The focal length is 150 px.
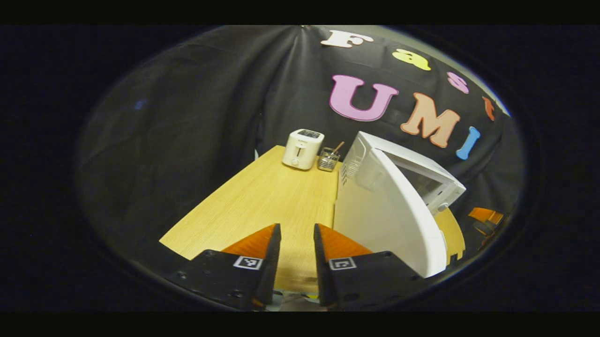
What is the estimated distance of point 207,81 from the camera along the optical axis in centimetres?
32.5

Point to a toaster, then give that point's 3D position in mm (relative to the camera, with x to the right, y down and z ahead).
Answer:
(302,149), at (7, -94, 558)

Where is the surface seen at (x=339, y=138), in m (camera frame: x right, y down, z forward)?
(0.198, -0.189, 0.741)

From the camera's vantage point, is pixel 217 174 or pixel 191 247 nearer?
pixel 191 247

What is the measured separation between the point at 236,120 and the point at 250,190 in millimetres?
376

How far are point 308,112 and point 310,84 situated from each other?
170mm

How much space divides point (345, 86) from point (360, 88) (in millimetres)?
71

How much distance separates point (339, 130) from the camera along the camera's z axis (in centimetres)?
71.9

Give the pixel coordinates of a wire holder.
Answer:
[328,160]

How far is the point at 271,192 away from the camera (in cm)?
44.5

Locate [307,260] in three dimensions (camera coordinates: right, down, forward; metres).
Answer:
(0.014, 0.213, 0.261)

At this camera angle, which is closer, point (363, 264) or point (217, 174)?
point (363, 264)

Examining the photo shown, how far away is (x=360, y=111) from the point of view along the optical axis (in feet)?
2.06

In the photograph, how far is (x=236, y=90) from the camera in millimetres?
464

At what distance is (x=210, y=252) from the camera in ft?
0.22

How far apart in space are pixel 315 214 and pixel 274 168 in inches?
10.88

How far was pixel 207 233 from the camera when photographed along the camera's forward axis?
0.823 feet

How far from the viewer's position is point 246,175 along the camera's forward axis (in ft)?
1.61

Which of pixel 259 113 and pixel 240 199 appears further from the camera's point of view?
pixel 259 113
